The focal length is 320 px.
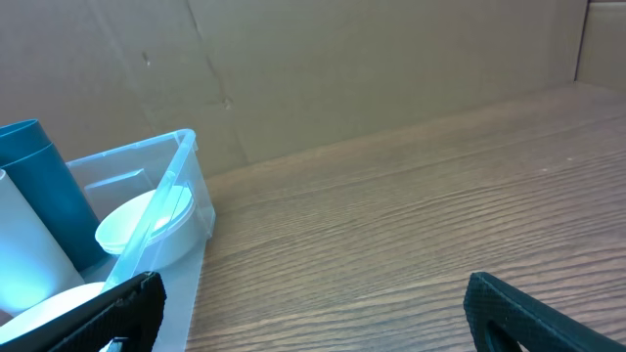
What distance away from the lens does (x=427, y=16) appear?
0.539 metres

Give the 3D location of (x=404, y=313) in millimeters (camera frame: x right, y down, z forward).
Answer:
(83, 122, 278)

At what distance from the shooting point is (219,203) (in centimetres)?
52.8

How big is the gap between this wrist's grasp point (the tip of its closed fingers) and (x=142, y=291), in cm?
4.6

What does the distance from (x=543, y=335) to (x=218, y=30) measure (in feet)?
1.859

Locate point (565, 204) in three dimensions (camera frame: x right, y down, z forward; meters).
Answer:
(0.279, 0.033, 0.343)

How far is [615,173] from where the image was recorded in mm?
368

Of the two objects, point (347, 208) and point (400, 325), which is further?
point (347, 208)

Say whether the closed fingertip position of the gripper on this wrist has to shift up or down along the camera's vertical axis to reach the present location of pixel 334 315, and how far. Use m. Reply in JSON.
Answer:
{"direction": "down", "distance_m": 0.095}

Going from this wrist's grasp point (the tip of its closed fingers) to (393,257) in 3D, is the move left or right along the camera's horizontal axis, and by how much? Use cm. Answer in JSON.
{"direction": "right", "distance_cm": 8.9}

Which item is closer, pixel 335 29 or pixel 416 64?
pixel 335 29

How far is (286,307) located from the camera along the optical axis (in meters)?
0.313

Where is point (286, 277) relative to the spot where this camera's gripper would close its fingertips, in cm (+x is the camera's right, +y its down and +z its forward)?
(-2.6, 7.8, 25.4)

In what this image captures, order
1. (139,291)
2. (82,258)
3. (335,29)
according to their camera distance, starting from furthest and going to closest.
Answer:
1. (335,29)
2. (82,258)
3. (139,291)

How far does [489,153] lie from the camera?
1.538 ft

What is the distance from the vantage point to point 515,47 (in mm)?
577

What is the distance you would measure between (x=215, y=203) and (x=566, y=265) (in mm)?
463

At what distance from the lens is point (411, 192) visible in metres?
0.429

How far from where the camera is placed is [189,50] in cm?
53.0

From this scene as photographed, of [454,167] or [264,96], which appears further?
[264,96]

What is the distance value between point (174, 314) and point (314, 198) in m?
0.235

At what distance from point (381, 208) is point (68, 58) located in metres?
0.556

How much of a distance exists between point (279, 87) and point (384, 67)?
0.195 meters

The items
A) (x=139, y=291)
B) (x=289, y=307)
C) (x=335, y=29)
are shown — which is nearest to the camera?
(x=139, y=291)

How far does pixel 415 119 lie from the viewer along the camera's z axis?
627 mm

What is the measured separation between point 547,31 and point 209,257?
68.6cm

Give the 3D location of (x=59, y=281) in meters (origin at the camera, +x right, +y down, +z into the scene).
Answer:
(-0.293, 0.124, 0.367)
